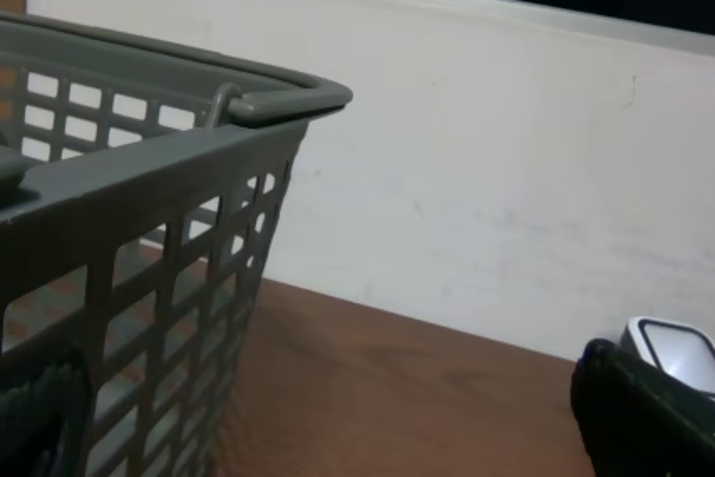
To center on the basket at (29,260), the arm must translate left.
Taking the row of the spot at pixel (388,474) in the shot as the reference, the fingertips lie above it.
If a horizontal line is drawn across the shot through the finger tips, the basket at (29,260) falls above it.
